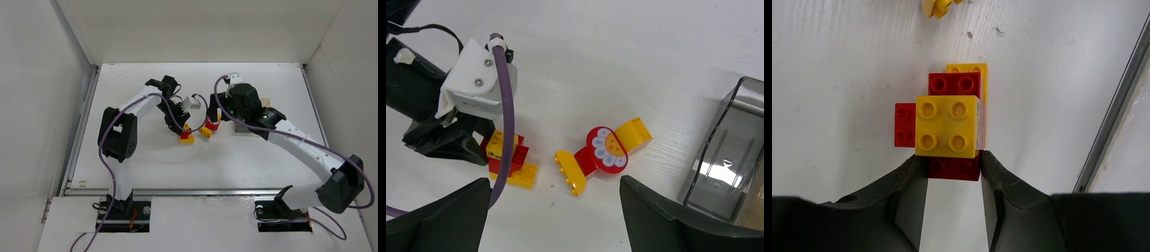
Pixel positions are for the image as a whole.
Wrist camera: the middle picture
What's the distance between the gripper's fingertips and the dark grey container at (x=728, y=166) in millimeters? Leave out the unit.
278
